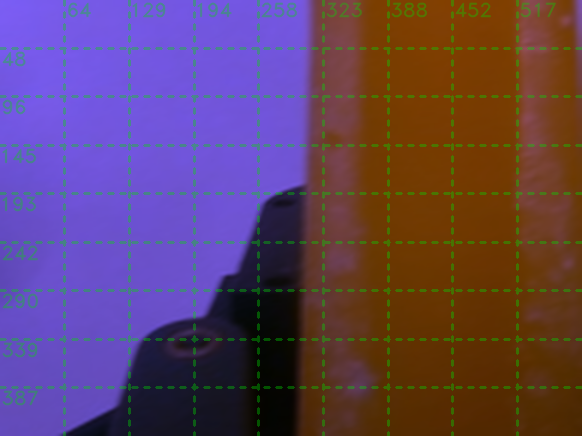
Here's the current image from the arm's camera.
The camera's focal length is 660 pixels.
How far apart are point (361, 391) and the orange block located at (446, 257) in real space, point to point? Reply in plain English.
It's about 1.7 centimeters.
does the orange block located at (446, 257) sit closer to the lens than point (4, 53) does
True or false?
true
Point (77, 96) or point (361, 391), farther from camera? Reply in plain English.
Point (77, 96), it's more distant.
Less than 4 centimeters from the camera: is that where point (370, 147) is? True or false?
false
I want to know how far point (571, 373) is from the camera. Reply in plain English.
It's 6.7 centimeters away.
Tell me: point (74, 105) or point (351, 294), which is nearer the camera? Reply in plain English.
point (351, 294)
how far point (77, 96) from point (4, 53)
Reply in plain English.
The distance is about 2.8 centimeters.
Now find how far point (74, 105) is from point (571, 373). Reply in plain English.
That's roughly 19.5 centimeters.
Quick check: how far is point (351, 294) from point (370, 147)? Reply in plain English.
Approximately 1.7 centimeters.
